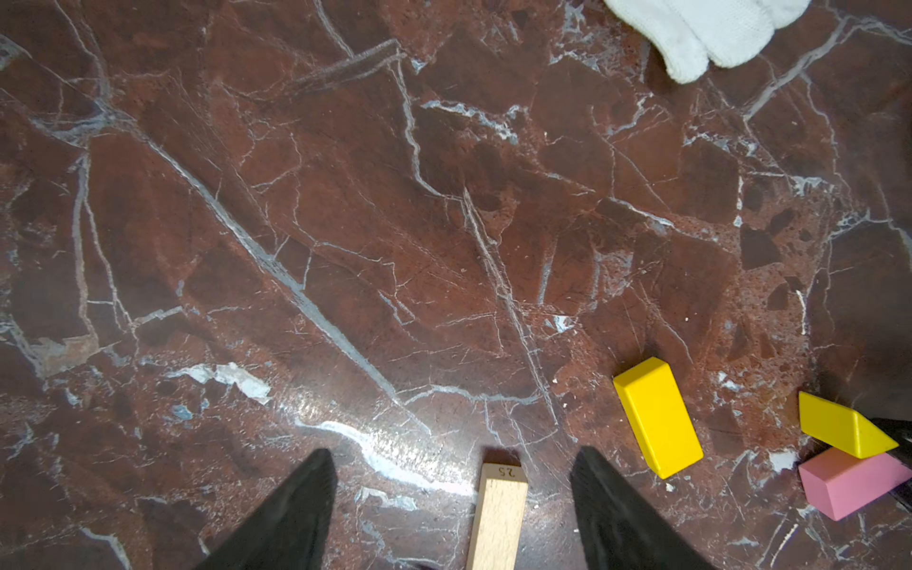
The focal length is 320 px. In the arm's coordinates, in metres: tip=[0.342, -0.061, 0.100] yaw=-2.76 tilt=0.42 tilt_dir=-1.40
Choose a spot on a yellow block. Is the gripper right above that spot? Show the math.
Yellow block: at (647, 386)
Going straight down, the gripper lands at: (440, 366)
Error right in the image ~ 0.117 m
Error up in the image ~ -0.011 m
Image right, in the arm's axes = (cos(yaw), sin(yaw)) = (cos(-2.76), sin(-2.76)) = (-0.928, -0.372)
Image up, in the arm's axes = (-sin(yaw), cos(yaw)) = (0.372, -0.928)
Move = error right * image right + error up * image up = 0.117 * (-0.928, -0.372) + (-0.011) * (0.372, -0.928) = (-0.113, -0.033) m
New position = tip + move = (0.342, -0.061) + (-0.113, -0.033) = (0.229, -0.094) m
Length of the move = sqrt((-0.113)**2 + (-0.033)**2) = 0.118 m
Lined up (within 0.02 m)? 0.118 >= 0.02, so no
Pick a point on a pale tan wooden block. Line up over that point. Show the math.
Pale tan wooden block: at (498, 511)
Going straight down, the gripper lands at: (440, 366)
Error right in the image ~ 0.032 m
Error up in the image ~ -0.076 m
Image right, in the arm's axes = (cos(yaw), sin(yaw)) = (cos(-2.76), sin(-2.76)) = (-0.928, -0.372)
Image up, in the arm's axes = (-sin(yaw), cos(yaw)) = (0.372, -0.928)
Move = error right * image right + error up * image up = 0.032 * (-0.928, -0.372) + (-0.076) * (0.372, -0.928) = (-0.058, 0.059) m
New position = tip + move = (0.342, -0.061) + (-0.058, 0.059) = (0.284, -0.002) m
Length of the move = sqrt((-0.058)**2 + 0.059**2) = 0.083 m
Lined up before moving (within 0.02 m)? 0.083 >= 0.02, so no
